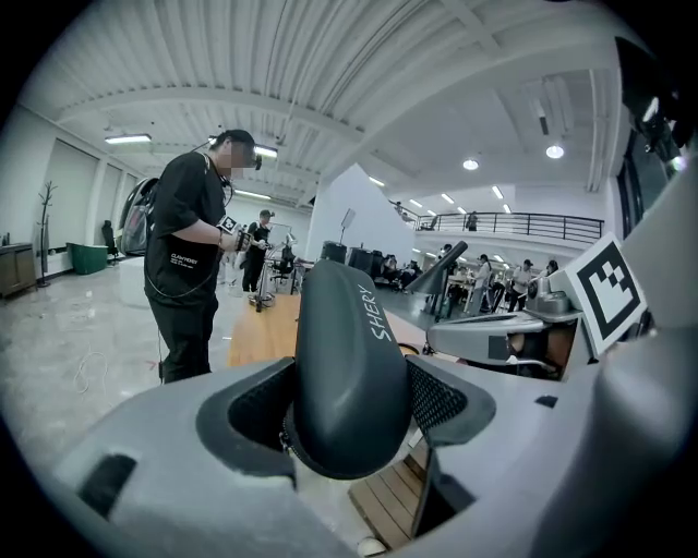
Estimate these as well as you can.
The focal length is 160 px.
In this image, the depth of the case at 346,366 is roughly 82 mm.
In this image, the depth of point 336,429 is roughly 61 mm.
In this image, the depth of point 341,387 is roughly 73 mm.
In this image, the depth of point 363,128 is roughly 1876 mm.
In this image, the depth of point 322,392 is roughly 74 mm.
In this image, the depth of point 316,239 is roughly 3591 mm.
Looking through the camera, point 291,153 is about 2799 mm away.
